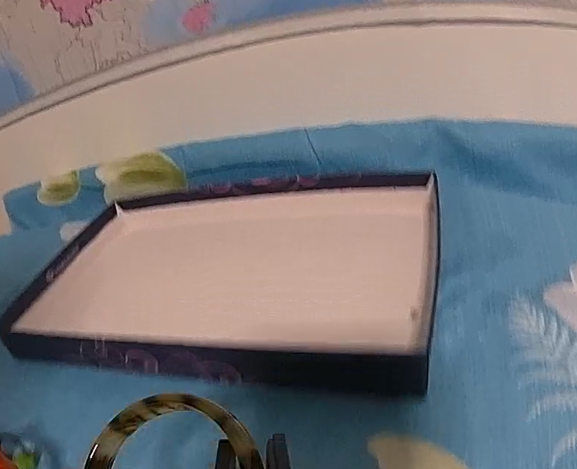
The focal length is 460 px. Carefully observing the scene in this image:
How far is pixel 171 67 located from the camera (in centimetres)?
44.2

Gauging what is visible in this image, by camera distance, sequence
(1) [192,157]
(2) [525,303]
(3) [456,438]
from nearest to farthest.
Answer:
(3) [456,438], (2) [525,303], (1) [192,157]

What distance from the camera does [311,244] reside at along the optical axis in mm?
328

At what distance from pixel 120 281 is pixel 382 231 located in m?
0.206

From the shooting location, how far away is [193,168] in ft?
1.549

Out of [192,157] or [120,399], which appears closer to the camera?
[120,399]

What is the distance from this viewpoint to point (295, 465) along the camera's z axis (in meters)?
0.178

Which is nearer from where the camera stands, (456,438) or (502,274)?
(456,438)

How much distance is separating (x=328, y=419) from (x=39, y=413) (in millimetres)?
179

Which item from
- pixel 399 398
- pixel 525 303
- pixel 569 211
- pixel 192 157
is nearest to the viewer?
pixel 399 398

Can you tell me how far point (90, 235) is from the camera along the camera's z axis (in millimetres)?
393

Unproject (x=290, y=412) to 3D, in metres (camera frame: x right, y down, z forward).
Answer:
(0.002, 0.084, 0.204)

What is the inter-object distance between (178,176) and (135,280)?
172 mm

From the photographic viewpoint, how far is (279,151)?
0.435 meters

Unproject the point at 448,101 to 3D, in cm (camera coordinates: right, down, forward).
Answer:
(14.3, -12.5, 38.3)

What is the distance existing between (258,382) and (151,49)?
0.368m

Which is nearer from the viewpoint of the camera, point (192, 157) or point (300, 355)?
point (300, 355)

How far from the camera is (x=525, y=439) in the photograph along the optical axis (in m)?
0.163

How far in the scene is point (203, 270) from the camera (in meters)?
0.329

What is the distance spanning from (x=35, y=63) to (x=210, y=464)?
516 mm

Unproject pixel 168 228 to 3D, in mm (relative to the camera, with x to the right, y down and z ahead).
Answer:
(-109, -8, 407)

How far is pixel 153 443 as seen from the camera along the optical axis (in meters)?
0.203
